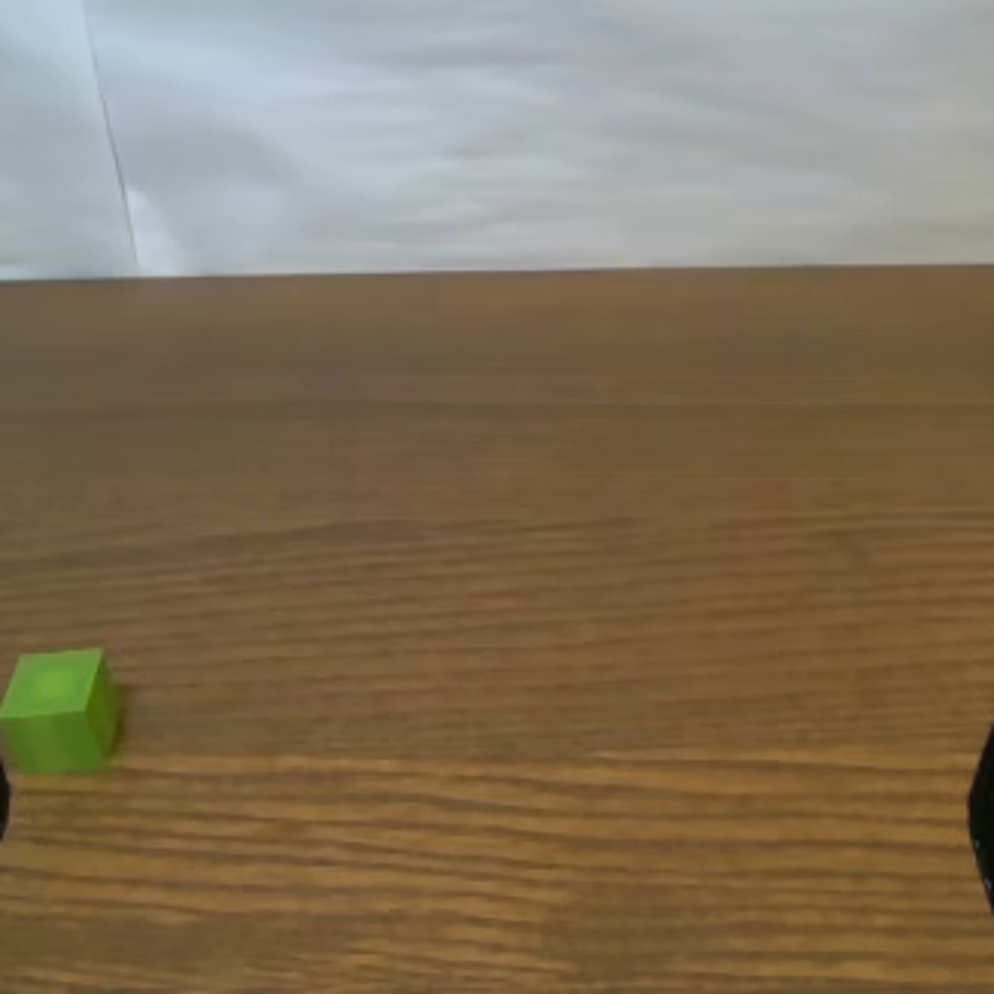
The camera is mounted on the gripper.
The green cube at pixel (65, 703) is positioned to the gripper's left.
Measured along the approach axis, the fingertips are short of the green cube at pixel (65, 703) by 15 cm.
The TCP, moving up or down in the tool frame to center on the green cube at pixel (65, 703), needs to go 13 cm down.
